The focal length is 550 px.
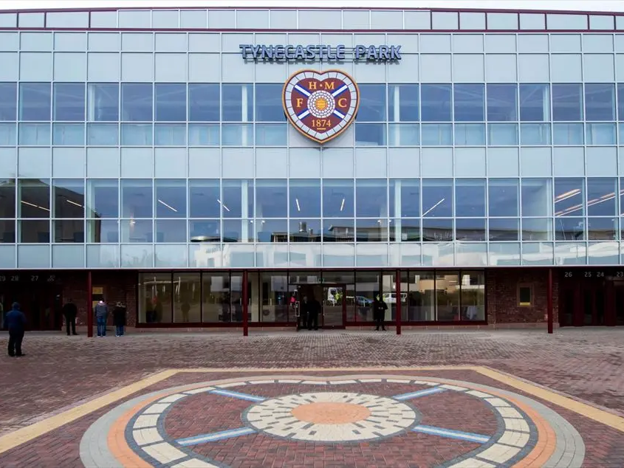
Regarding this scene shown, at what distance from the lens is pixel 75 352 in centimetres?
1732

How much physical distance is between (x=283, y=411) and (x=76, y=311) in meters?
17.4

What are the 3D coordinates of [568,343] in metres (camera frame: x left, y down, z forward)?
(-8.93, 3.82, 19.00)

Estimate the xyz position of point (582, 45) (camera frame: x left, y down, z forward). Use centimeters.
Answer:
(-1143, -798, 2306)

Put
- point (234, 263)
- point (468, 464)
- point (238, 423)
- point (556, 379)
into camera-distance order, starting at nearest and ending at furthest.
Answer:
point (468, 464)
point (238, 423)
point (556, 379)
point (234, 263)

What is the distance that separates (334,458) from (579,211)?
770 inches

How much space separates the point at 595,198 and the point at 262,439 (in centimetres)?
2017

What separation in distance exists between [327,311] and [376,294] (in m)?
2.37

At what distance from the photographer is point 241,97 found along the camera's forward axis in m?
23.0

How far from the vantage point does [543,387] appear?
11.2 meters

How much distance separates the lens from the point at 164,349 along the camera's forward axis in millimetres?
18048

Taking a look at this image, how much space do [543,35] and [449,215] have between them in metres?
8.65

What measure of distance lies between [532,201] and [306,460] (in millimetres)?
19016

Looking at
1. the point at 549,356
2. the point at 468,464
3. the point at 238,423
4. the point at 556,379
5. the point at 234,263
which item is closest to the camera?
the point at 468,464

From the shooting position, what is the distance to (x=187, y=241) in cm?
2244

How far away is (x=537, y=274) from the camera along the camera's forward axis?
24.5m

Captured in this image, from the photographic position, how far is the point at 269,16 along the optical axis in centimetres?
2509

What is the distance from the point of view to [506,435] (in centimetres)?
771

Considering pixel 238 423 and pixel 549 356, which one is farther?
pixel 549 356

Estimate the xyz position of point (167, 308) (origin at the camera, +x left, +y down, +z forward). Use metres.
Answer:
(6.45, 3.34, 24.54)

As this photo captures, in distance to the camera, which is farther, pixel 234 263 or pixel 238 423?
pixel 234 263

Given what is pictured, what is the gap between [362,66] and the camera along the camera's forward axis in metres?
23.1

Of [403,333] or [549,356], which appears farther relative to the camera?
[403,333]
